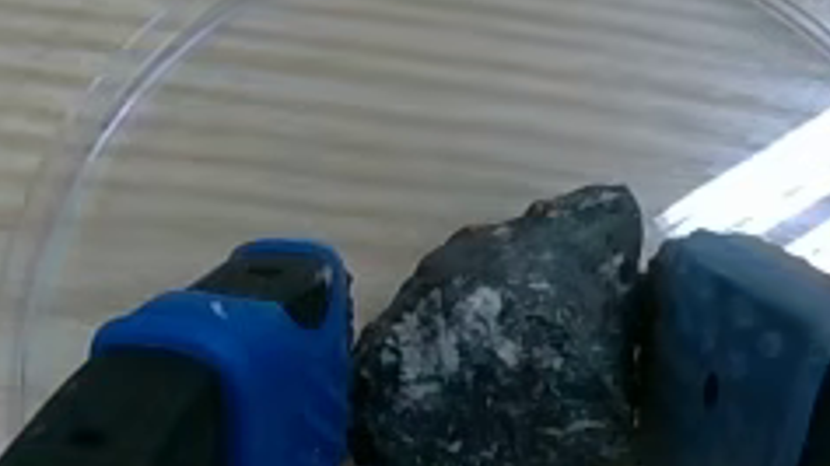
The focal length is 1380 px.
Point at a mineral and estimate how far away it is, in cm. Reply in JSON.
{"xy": [502, 352], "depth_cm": 13.1}
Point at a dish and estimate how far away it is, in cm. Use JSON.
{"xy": [467, 47], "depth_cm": 13.8}
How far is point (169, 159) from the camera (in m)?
0.137
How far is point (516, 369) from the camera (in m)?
0.131
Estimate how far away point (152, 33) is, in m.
0.139
